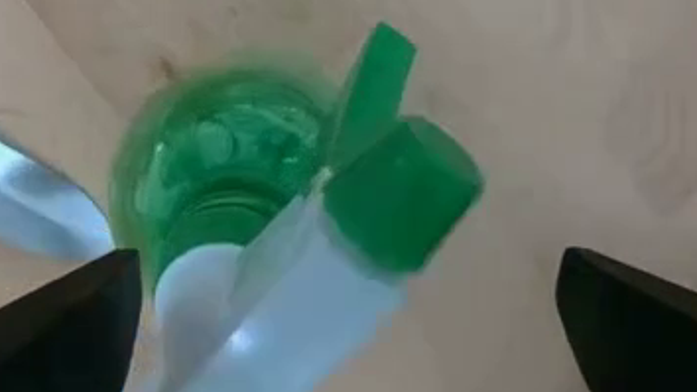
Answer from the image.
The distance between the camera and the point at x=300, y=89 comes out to 0.245 m.
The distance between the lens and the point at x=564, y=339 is 0.292 m.
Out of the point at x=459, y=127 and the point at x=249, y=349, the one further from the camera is the point at x=459, y=127.
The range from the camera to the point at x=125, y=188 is 0.247 m.
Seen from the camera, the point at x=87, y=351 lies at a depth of 0.083 m.
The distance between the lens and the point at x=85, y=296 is 0.082 m.
